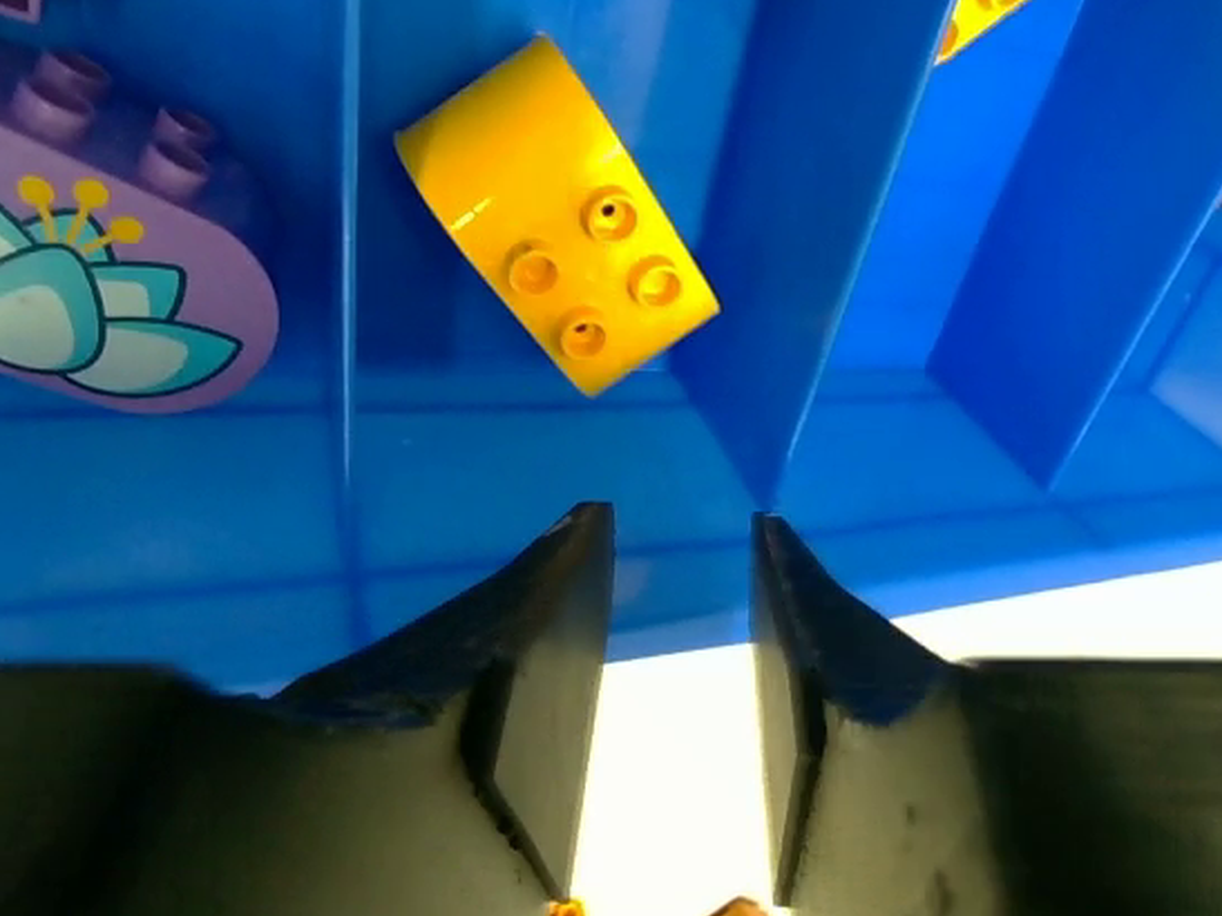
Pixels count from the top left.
The orange-yellow curved brick at 519,164 narrower than 15 millimetres? True or false?
=> False
Answer up or down. In the frame, which way is the orange-yellow curved brick at 519,164 from the bright blue rectangular plastic tray at 1001,360?
=> up
Pretend the robot grabs the orange-yellow curved brick at 519,164 and brings it to the bright blue rectangular plastic tray at 1001,360. Does the gripper carry it left or right in the frame?
=> right
Okay, so there's the bright blue rectangular plastic tray at 1001,360. Is the orange-yellow curved brick at 519,164 closer to the camera than that, or farther?
=> closer
